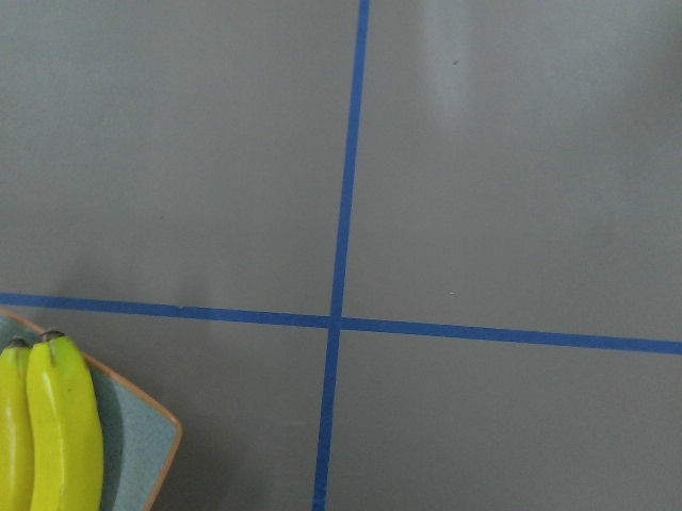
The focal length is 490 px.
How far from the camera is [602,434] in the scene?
1.269ft

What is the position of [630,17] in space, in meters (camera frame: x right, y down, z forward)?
(0.273, -0.226, 0.463)

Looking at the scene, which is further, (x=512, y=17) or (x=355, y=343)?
(x=512, y=17)

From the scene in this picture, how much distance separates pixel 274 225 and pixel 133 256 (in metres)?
0.13

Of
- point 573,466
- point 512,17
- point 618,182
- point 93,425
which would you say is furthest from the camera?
point 512,17

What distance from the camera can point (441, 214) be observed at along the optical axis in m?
0.43

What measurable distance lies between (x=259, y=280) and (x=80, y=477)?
192 mm

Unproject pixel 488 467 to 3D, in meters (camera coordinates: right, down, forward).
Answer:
(0.115, 0.165, 0.386)

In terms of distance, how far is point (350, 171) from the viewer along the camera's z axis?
44.5cm

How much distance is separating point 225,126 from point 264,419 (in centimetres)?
26.6

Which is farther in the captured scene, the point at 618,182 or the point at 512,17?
the point at 512,17

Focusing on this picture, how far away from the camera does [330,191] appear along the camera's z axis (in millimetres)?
442

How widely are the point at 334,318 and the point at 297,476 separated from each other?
0.13 metres

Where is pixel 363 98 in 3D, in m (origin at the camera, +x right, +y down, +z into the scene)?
(0.021, -0.148, 0.460)

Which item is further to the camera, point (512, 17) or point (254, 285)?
point (512, 17)

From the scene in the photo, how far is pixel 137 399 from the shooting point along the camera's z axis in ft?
1.16

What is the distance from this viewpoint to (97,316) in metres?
0.43

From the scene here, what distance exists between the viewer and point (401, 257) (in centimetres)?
42.6

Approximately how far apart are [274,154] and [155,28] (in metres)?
0.18

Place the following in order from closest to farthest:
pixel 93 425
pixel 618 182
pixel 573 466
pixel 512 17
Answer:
pixel 93 425
pixel 573 466
pixel 618 182
pixel 512 17

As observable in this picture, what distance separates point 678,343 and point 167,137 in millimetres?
475

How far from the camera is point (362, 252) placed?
42.9cm

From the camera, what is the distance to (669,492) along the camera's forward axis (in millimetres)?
375
